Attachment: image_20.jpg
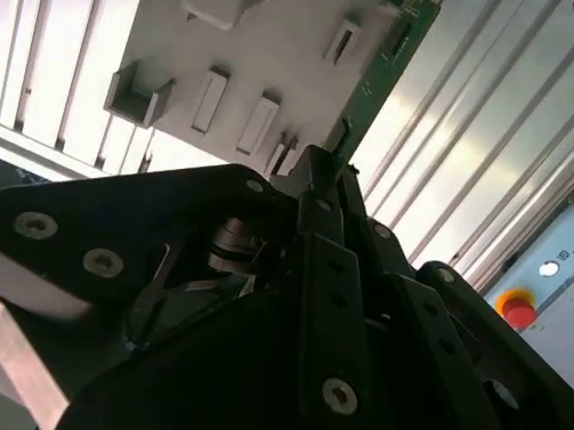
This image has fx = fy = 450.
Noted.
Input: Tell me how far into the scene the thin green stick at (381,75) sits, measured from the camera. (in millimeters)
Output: 158 mm
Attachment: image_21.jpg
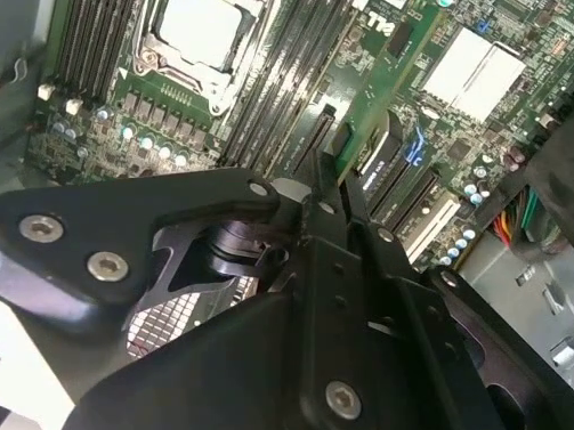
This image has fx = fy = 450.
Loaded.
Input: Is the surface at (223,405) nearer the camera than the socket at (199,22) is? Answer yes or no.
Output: Yes
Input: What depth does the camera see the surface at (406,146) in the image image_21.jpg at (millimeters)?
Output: 295 mm
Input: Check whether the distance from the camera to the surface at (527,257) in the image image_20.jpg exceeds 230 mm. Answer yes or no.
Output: Yes
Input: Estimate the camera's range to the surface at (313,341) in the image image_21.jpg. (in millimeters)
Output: 74 mm
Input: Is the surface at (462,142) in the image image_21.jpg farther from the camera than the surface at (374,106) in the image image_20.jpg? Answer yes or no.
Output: Yes
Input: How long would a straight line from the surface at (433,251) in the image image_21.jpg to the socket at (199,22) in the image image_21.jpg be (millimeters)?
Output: 225 mm
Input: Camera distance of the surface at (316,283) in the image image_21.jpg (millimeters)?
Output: 88 mm
